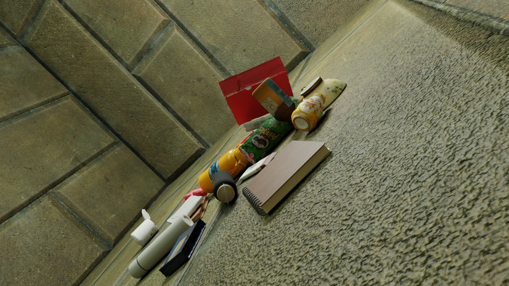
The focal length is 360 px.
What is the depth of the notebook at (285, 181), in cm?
72.4
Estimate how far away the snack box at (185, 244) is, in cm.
87.4
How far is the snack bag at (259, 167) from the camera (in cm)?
97.2
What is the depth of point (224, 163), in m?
1.123
